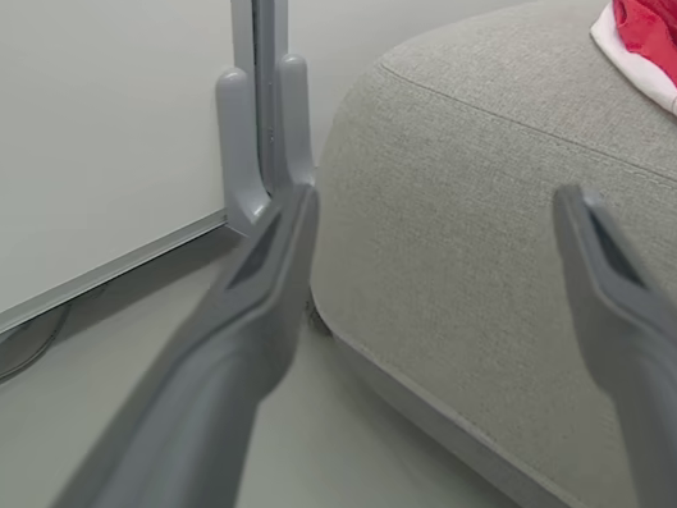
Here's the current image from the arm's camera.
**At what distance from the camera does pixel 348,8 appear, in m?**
0.723 meters.

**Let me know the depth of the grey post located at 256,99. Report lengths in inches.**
27.7 inches from the camera.

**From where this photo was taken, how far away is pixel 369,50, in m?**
The camera is 0.782 meters from pixel 369,50.

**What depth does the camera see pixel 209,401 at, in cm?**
It's roughly 7.5 centimeters from the lens.

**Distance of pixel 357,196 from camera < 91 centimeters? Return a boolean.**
true

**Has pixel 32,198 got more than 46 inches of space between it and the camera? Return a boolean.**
false

